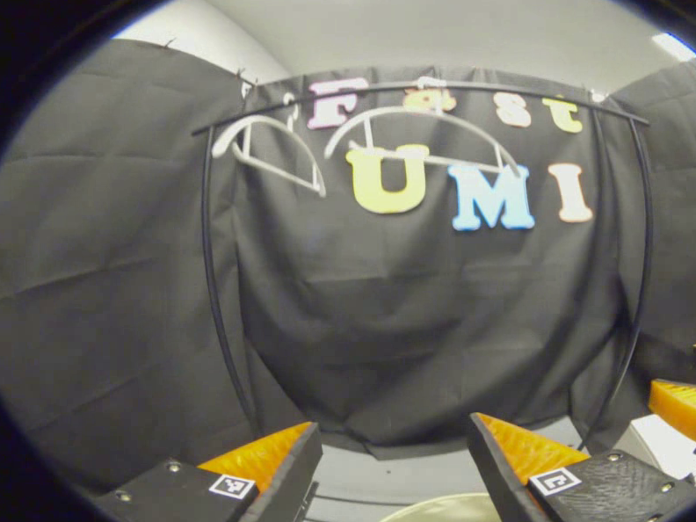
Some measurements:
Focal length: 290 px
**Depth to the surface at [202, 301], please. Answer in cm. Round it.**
About 96 cm from the camera.

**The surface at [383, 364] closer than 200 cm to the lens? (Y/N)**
Y

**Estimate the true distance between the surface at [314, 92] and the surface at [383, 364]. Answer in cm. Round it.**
Just about 147 cm.

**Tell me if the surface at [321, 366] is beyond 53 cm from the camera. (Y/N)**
Y

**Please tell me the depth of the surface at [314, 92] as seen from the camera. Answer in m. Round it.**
Maybe 1.17 m.

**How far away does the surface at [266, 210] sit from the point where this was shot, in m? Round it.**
1.13 m or so.

